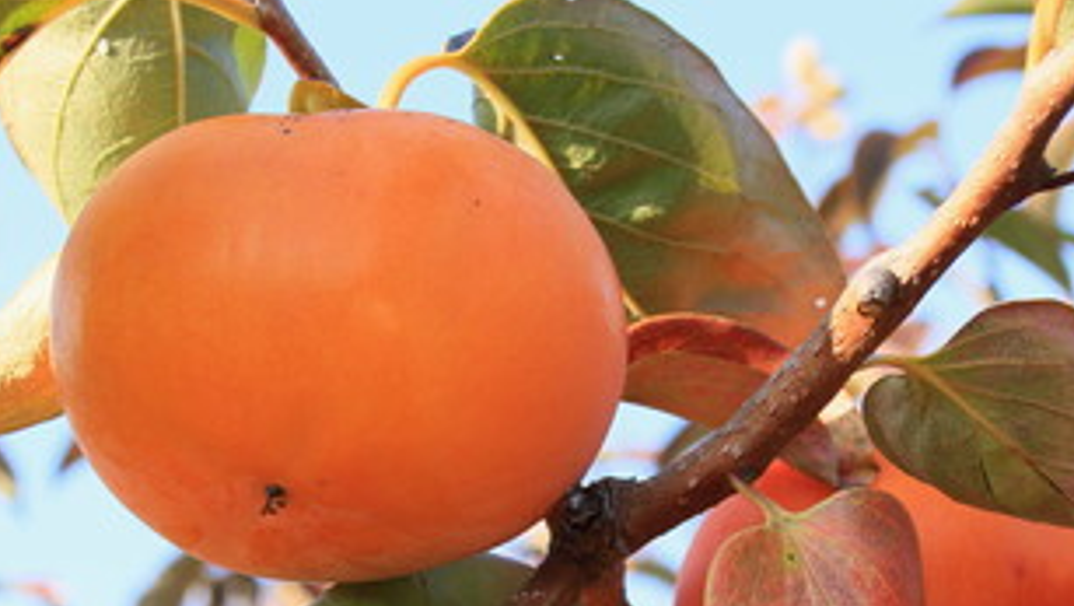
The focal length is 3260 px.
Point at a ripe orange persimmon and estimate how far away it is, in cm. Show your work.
Position in the image: (337, 341)
Opposite edges: (50, 320), (624, 355)
Apparent span = √((624 - 50)² + (355 - 320)²) = 575 px
Physical span ≈ 7.5 cm
Depth = focal length · physical span / apparent span = 3260 · 7.5 / 575 = 42.5 cm
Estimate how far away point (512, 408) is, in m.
0.429
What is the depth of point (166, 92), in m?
0.556
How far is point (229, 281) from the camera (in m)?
0.420
